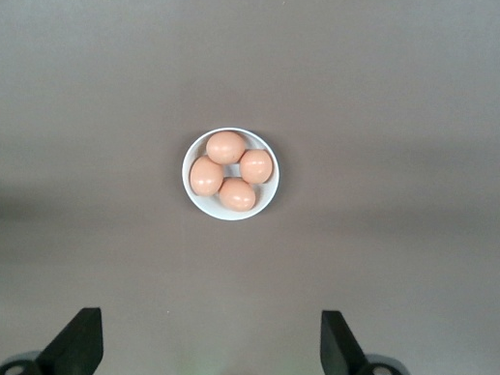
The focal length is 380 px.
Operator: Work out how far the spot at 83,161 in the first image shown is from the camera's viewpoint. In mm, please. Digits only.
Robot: 510
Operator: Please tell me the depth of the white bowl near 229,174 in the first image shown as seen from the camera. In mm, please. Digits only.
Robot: 490
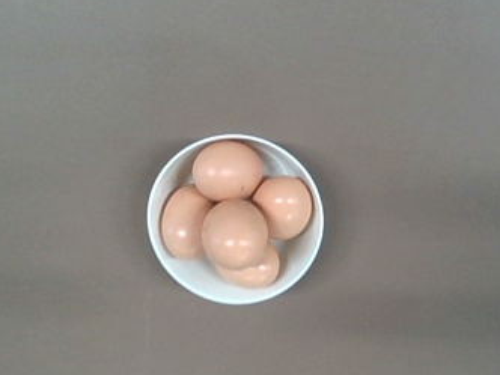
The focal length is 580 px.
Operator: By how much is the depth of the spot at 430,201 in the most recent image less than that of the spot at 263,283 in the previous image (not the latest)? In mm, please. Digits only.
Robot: 135
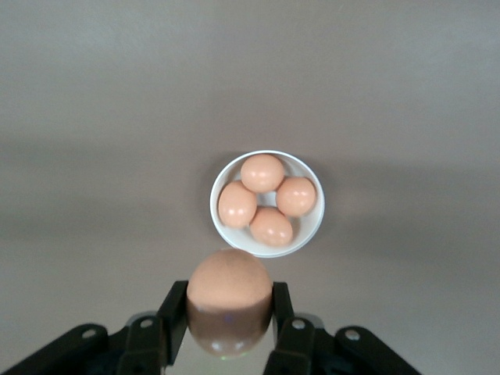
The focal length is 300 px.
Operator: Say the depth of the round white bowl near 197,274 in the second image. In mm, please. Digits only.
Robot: 409
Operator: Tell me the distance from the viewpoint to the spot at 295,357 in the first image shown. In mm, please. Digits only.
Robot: 611
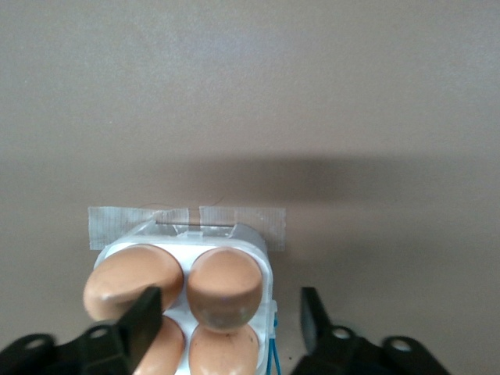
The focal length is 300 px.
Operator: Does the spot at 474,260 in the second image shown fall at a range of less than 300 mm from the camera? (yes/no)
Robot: no
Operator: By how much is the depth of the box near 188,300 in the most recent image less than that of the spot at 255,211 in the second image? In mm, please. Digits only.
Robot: 214
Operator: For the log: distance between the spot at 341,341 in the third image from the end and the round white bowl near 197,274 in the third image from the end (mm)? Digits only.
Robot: 138
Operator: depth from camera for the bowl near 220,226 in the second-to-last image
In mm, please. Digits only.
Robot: 325
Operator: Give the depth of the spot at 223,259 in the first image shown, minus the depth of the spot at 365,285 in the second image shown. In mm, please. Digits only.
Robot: 105
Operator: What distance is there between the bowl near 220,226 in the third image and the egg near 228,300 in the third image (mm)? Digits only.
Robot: 195
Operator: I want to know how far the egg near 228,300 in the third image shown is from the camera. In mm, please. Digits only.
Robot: 132
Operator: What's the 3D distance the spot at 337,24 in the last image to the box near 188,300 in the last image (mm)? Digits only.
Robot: 178
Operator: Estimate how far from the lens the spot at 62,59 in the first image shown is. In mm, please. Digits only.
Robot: 465
